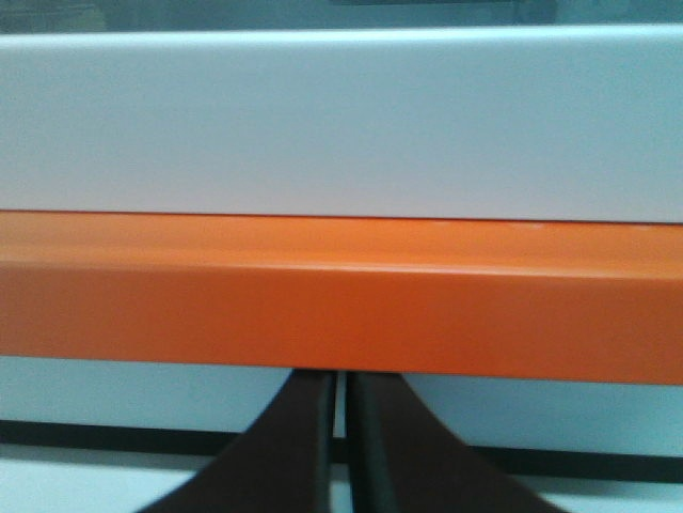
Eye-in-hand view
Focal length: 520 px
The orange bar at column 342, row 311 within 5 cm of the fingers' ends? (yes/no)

yes

